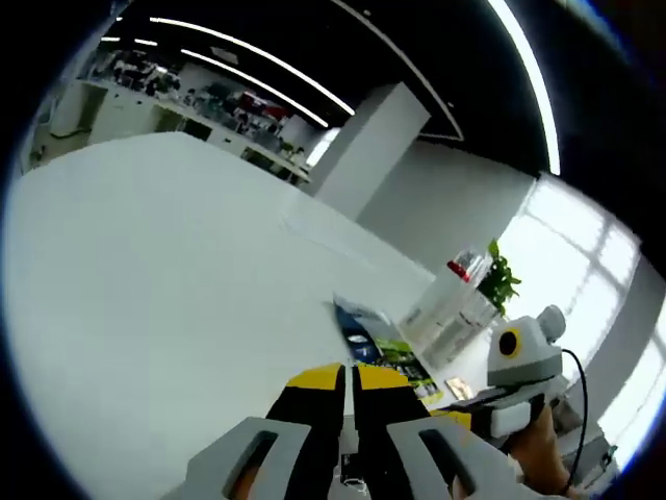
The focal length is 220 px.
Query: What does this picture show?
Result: A gripper with black and yellow fingers is held over a white table in an office, with a colorful package, clear containers and a green plant nearby.
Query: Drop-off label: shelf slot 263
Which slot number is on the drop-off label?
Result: The label says shelf slot 263.
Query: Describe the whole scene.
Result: A wide fisheye view looks across a large white surface, with a gripper's black and yellow fingers at the bottom and a hand holding another device on the right. A colorful package, clear containers and a leafy plant sit near bright windows. Behind them are a white pillar, cluttered desks and a dark ceiling with long strip lights.
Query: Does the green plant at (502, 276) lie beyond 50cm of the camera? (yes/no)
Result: Yes.
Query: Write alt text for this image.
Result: Fisheye view of a gripper above a white table in a bright office.
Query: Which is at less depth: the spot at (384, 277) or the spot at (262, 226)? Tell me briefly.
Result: Going with the spot at (262, 226).
